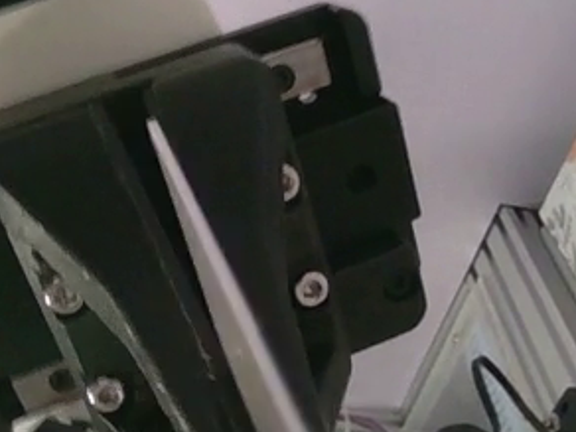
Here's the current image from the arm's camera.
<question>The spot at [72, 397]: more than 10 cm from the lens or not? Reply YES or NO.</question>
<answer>YES</answer>
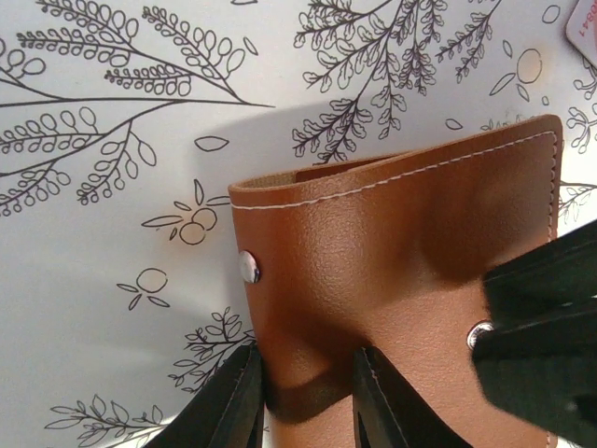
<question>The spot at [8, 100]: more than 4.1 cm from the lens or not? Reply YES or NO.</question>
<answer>YES</answer>
